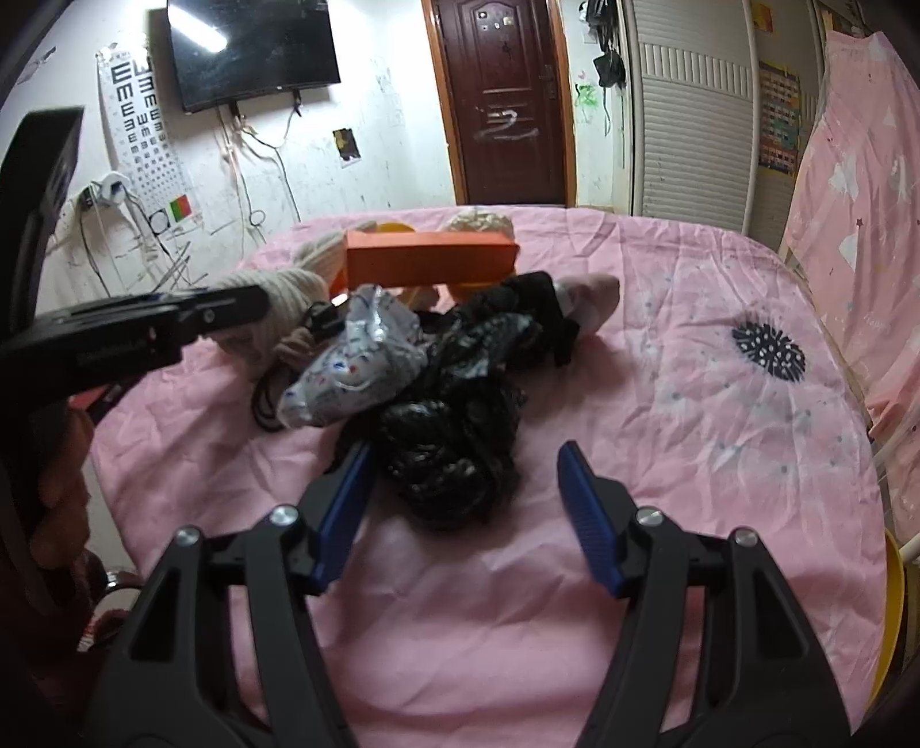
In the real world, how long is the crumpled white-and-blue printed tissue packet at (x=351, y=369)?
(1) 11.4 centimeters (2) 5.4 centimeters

(2) 5.4 centimeters

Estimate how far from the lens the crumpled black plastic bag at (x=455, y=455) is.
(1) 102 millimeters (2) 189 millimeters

(1) 102 millimeters

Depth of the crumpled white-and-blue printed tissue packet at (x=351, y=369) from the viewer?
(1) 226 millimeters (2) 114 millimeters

(2) 114 millimeters

